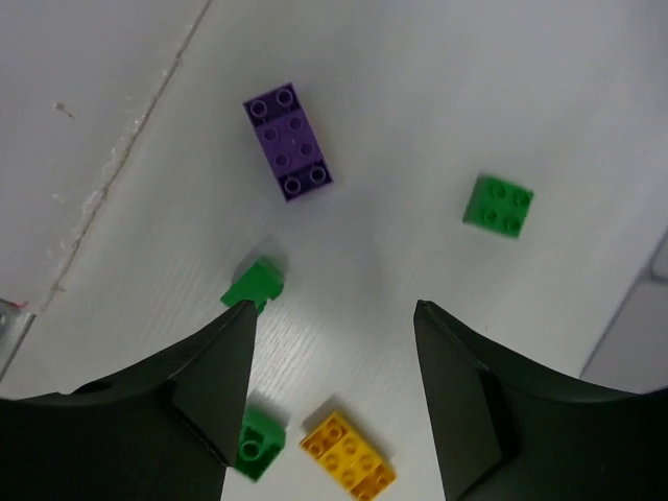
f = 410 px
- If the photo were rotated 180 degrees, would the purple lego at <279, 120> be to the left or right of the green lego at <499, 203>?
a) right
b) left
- a
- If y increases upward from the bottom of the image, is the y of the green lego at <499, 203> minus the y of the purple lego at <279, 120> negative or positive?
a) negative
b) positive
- a
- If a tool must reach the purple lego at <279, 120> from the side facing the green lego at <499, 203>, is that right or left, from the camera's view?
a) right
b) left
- a
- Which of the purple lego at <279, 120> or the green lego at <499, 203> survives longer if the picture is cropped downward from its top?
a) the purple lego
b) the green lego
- b
